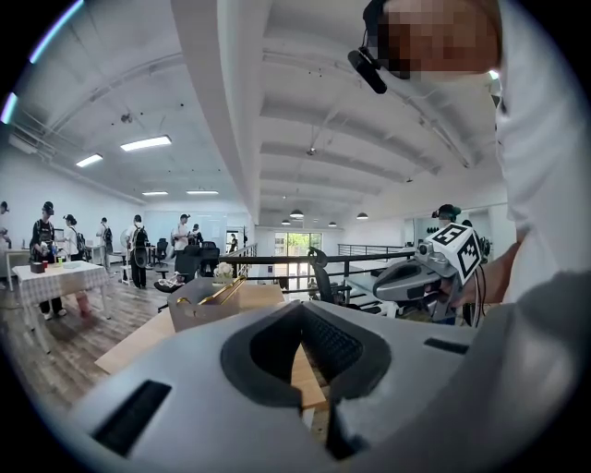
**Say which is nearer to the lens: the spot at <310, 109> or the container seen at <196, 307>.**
The container seen at <196, 307> is closer.

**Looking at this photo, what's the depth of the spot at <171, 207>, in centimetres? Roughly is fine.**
Close to 465cm.

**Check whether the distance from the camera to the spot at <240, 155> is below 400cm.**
Yes.

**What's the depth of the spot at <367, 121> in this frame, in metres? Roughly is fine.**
Somewhere near 2.26m.

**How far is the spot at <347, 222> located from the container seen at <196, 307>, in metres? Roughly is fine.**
I'd say 6.59m.

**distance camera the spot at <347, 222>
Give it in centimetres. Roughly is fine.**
It's 632cm away.

